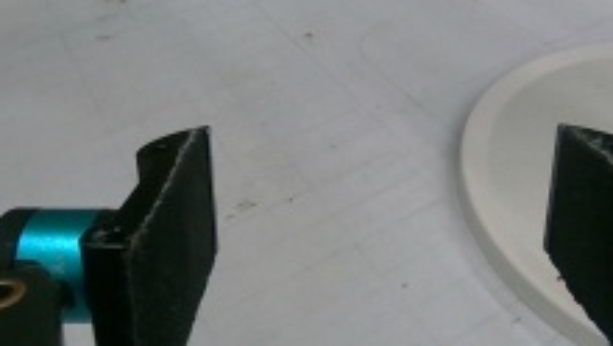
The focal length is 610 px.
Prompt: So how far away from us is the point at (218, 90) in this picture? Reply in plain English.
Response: The point at (218, 90) is at a depth of 0.350 m.

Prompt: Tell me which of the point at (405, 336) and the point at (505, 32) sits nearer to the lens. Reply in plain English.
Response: When the point at (405, 336) and the point at (505, 32) are compared by distance to the camera, the closer is the point at (405, 336).

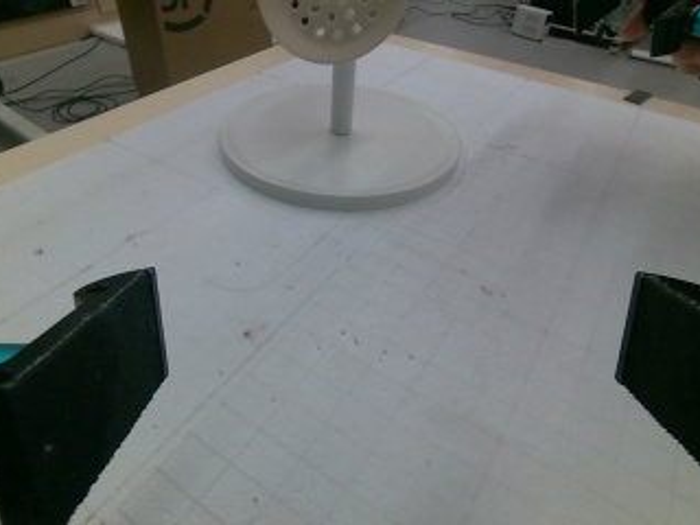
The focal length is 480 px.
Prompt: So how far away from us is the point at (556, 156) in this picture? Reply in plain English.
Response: The point at (556, 156) is at a depth of 0.435 m.

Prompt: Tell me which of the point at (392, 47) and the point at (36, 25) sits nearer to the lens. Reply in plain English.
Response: When the point at (392, 47) and the point at (36, 25) are compared by distance to the camera, the closer is the point at (392, 47).

